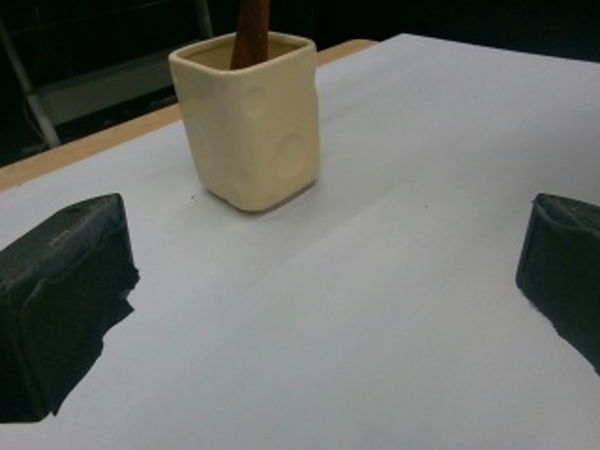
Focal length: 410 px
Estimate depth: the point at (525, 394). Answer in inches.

7.5 in

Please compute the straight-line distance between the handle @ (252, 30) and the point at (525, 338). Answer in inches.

9.7 in

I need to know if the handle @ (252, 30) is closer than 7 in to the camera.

no

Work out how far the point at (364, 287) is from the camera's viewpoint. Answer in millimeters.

248 mm

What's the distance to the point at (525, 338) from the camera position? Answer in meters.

0.214 m

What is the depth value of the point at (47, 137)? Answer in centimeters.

148.1 cm

